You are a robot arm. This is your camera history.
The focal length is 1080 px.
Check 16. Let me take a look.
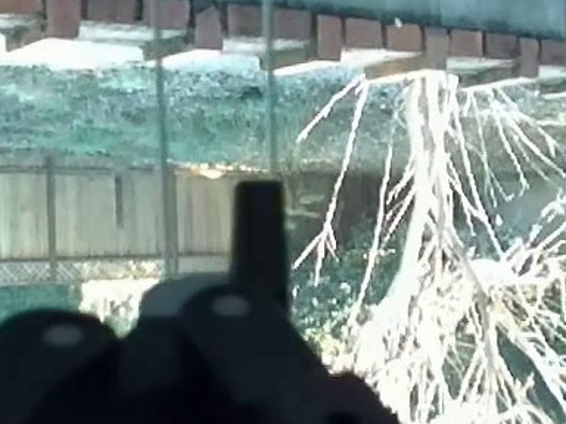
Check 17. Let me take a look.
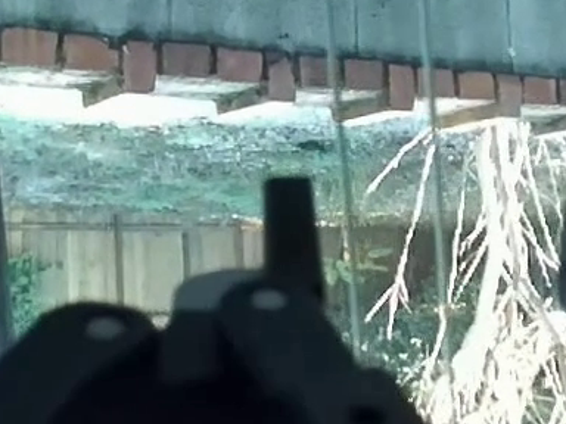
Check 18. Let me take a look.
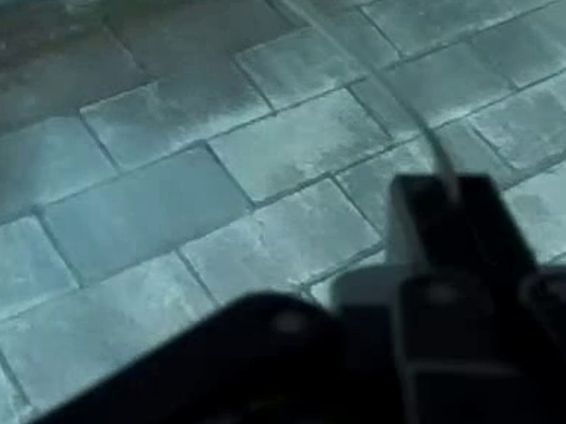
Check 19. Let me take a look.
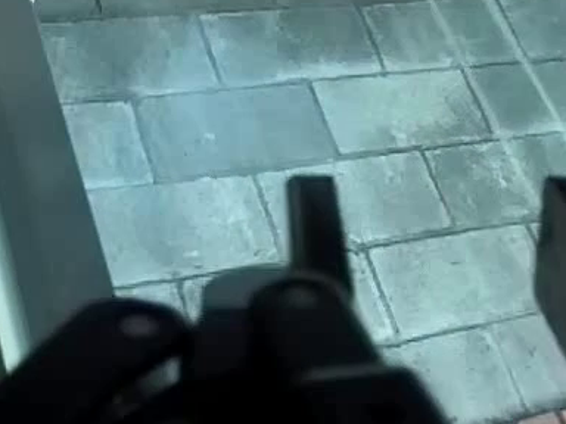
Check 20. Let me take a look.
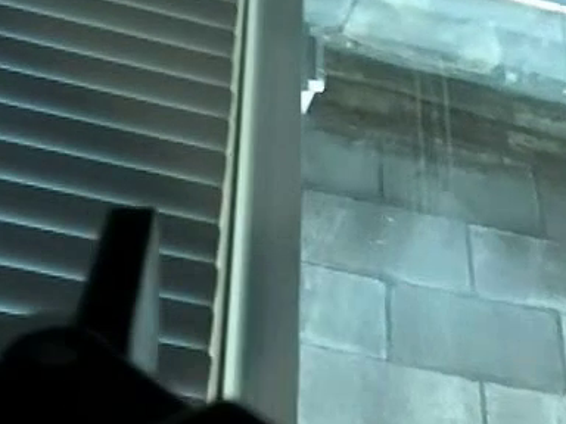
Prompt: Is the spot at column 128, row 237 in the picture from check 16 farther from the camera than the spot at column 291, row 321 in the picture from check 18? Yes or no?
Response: yes

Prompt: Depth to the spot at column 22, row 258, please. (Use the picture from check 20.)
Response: 1.5 feet

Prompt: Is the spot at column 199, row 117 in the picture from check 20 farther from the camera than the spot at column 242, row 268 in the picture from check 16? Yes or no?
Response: yes

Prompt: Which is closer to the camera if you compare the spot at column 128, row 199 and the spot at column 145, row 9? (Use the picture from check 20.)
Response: the spot at column 128, row 199

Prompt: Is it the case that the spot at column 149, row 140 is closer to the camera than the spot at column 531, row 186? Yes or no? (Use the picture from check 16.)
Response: yes

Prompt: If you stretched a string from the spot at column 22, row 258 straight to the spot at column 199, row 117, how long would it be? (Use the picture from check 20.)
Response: 0.4 feet

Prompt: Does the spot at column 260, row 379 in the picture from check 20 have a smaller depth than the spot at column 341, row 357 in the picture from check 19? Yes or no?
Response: no

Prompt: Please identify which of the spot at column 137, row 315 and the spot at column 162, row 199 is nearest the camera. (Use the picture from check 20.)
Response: the spot at column 137, row 315

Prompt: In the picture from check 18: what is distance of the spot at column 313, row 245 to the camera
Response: 7.0 feet

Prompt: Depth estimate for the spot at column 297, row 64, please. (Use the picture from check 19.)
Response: 7.5 feet

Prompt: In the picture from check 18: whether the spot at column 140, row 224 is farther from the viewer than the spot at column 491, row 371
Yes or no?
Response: yes

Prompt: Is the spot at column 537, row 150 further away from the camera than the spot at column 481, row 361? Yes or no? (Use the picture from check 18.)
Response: yes

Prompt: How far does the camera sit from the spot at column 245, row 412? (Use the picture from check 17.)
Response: 0.4 feet

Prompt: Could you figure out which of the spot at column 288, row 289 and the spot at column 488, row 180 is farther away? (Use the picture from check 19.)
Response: the spot at column 488, row 180

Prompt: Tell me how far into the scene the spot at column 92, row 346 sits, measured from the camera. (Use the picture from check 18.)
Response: 6.2 feet

